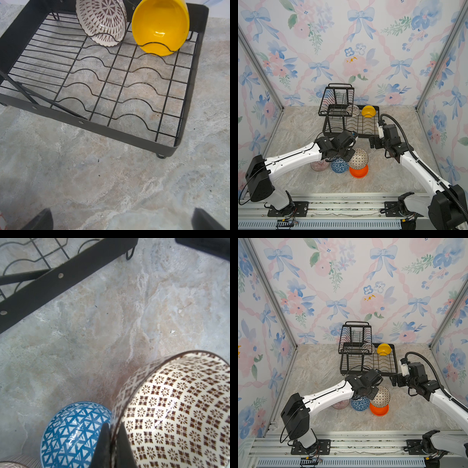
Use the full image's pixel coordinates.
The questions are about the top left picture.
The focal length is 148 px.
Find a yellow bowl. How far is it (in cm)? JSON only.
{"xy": [160, 27], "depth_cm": 31.0}
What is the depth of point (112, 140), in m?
0.286
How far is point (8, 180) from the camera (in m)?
0.282
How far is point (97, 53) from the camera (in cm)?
35.9
